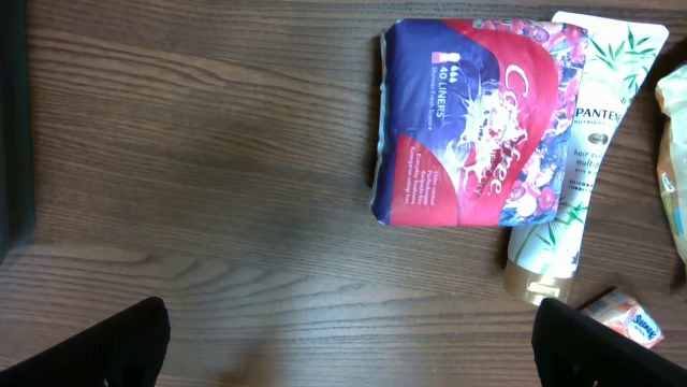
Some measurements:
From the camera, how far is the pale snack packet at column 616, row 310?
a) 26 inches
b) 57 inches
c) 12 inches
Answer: c
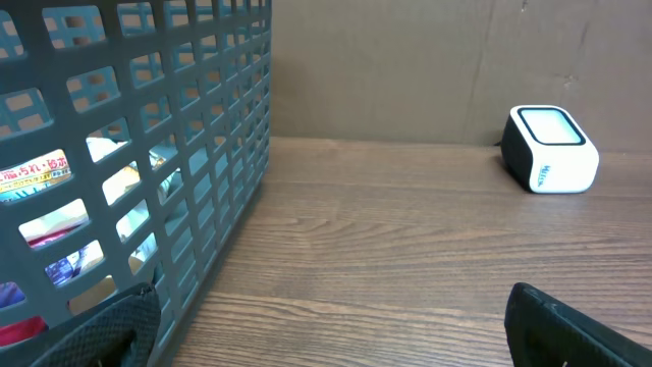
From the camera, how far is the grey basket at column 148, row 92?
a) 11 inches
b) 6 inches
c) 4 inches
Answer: b
